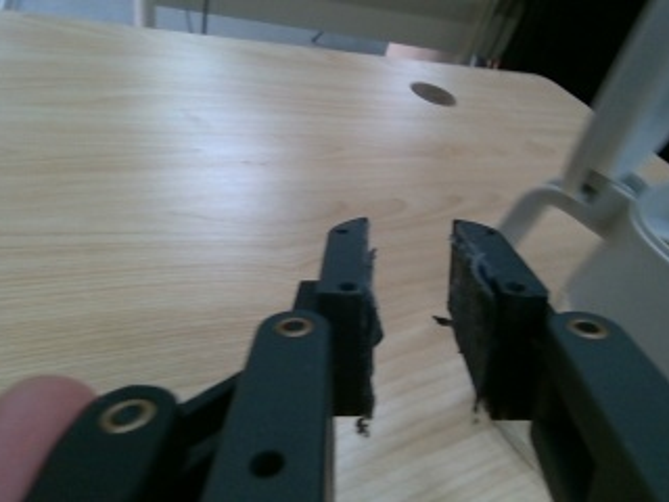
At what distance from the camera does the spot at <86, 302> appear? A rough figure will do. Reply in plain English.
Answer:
Estimated at 7 inches.
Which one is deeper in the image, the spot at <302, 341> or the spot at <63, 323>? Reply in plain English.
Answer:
The spot at <63, 323> sits farther back.
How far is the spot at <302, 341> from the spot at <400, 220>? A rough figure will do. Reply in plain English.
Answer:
It comes to 8 inches.
